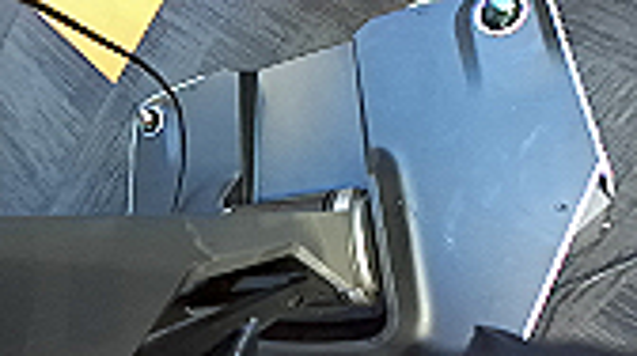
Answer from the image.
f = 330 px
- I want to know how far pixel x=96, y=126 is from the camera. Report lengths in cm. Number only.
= 101.1
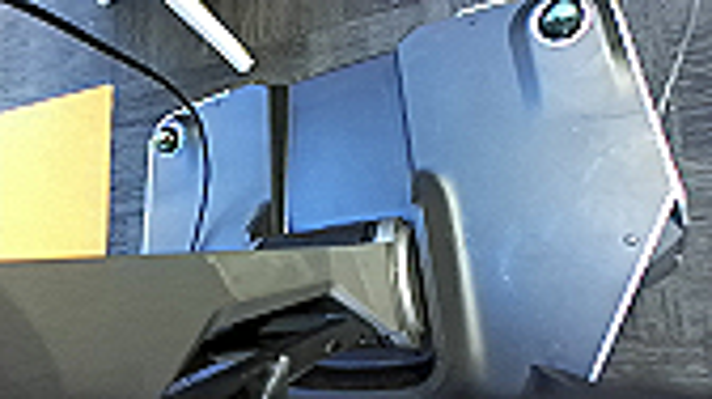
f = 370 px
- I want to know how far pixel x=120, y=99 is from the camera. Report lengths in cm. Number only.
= 103.3
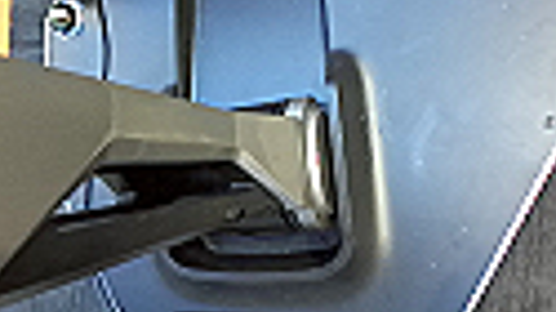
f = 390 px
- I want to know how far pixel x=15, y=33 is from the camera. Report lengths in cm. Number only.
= 93.3
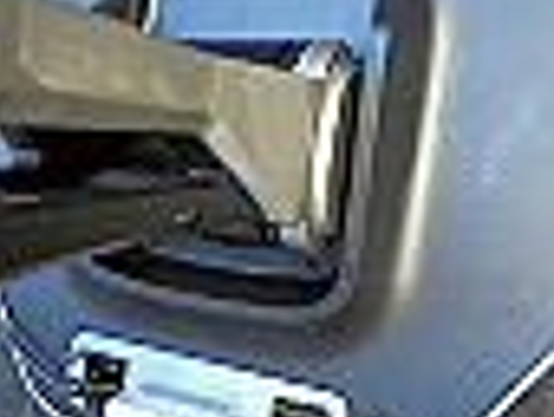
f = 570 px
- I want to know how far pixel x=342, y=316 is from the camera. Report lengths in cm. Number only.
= 39.6
